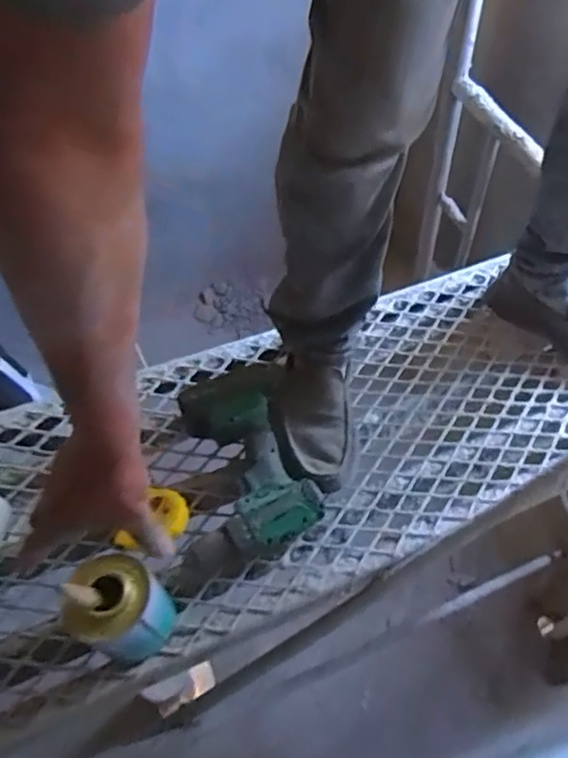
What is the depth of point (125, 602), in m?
0.541
